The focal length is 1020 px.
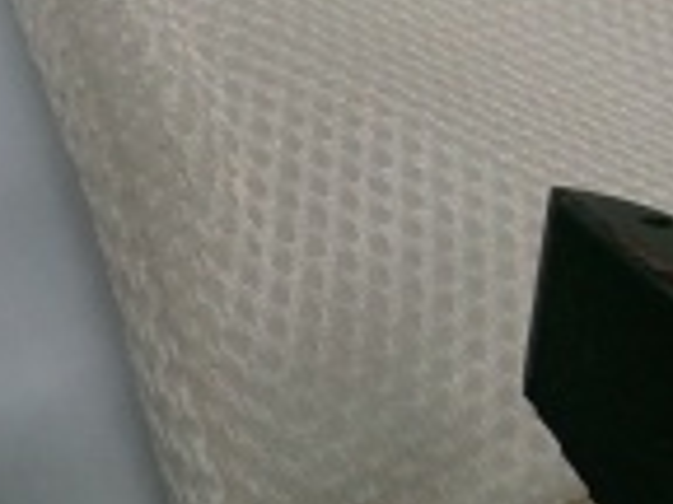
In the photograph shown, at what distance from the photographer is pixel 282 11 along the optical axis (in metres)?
0.160

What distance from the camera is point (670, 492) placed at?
0.290 ft

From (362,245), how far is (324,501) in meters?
0.044

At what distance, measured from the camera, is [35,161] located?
5.37 inches

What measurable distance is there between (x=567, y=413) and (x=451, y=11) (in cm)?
9.1

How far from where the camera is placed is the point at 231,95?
0.149 meters

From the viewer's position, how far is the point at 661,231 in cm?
9.6

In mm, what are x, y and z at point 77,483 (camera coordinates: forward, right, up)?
(124, -32, -29)

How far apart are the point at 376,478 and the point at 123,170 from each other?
2.06 inches

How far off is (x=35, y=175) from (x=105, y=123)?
1.2 cm

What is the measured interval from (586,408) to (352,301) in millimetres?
43

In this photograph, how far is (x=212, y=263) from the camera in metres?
0.136

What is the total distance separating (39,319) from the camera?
0.129 metres

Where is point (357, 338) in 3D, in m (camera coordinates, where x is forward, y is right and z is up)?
(0.127, 0.002, -0.010)

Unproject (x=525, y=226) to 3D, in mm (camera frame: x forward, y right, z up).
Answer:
(153, 26, 4)

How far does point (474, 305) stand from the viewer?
0.138 m

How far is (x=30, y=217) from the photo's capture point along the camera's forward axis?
13.3cm

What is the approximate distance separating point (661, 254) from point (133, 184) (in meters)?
0.070
